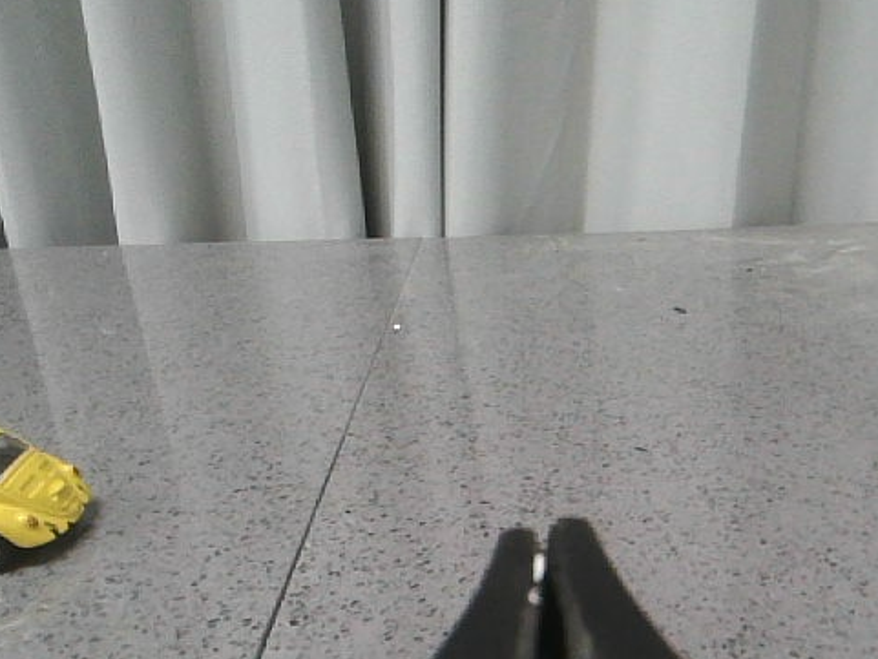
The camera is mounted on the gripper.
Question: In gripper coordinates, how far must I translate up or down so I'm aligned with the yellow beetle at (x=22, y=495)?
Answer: down by 3.1 inches

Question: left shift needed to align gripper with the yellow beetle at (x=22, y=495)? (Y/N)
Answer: Y

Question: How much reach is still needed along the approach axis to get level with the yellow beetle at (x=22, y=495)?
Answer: 6.4 inches

